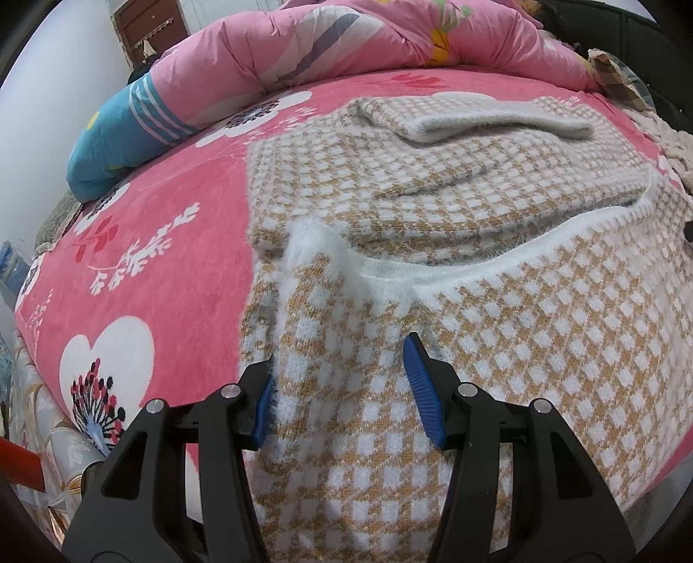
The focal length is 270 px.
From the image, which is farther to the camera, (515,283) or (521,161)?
(521,161)

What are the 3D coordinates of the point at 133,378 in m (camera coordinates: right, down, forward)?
(-0.153, 0.073, 0.132)

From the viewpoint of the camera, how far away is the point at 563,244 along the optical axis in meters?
0.108

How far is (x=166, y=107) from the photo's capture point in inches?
15.06

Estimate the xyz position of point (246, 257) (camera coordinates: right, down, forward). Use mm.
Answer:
(-72, -13, 177)

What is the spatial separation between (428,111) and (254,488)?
0.276m

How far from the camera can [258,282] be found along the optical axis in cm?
13.1

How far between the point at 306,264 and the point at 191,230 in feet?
0.572

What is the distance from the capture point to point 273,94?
52.7 cm

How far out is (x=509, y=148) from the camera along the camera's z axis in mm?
152

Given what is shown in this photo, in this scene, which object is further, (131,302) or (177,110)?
(177,110)

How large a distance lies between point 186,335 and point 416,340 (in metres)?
0.140

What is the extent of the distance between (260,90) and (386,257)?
2.050 feet

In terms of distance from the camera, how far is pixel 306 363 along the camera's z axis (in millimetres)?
90

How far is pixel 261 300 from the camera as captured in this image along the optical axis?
0.409 ft

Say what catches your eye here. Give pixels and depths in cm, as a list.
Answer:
- tan-and-white checked knit sweater (455,208): 14.1 cm
- pink floral bed (143,225): 25.4 cm

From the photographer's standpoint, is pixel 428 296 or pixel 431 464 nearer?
pixel 431 464

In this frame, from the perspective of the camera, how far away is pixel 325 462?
84 mm
